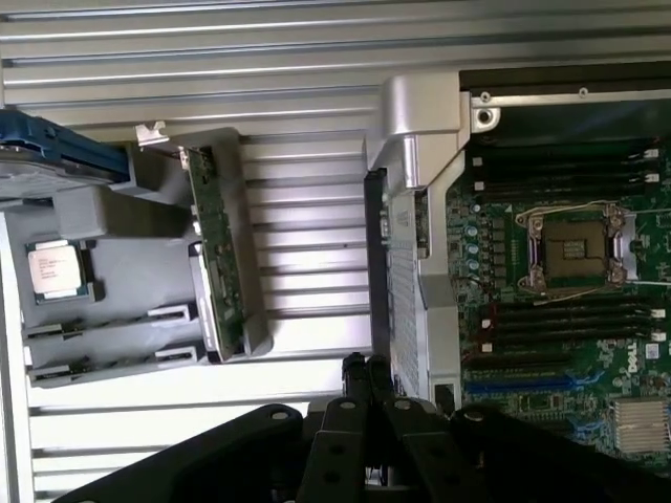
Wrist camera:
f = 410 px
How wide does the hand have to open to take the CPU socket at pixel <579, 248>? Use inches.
about 3.3 in
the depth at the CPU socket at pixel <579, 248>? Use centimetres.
about 35.7 cm
